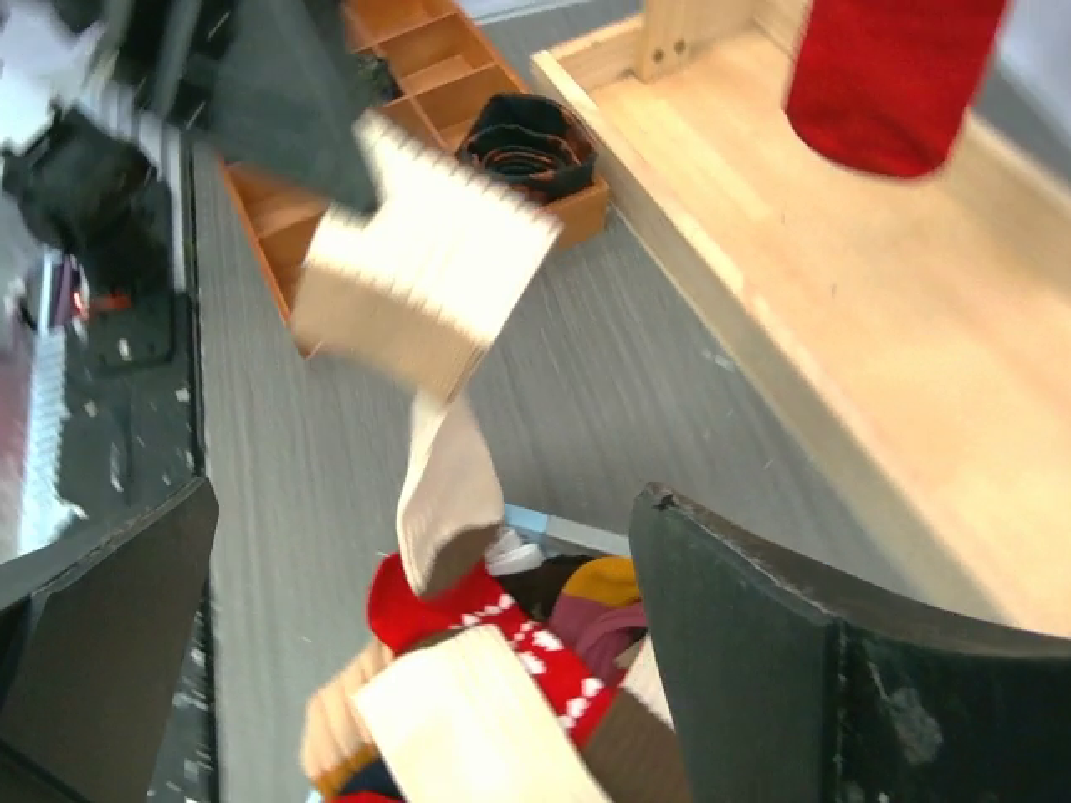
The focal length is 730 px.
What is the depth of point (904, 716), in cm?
6.4
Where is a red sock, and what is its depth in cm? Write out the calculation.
Location: (894, 54)
Endpoints: (800, 48), (974, 96)
Size in pixels = sqrt((974 - 800)**2 + (96 - 48)**2) = 180 px
Real size ~ 7.6 cm
Depth = focal length * real size / size in pixels = 730 * 7.6 / 180 = 30.8 cm
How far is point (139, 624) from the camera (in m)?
0.113
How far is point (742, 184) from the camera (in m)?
0.576
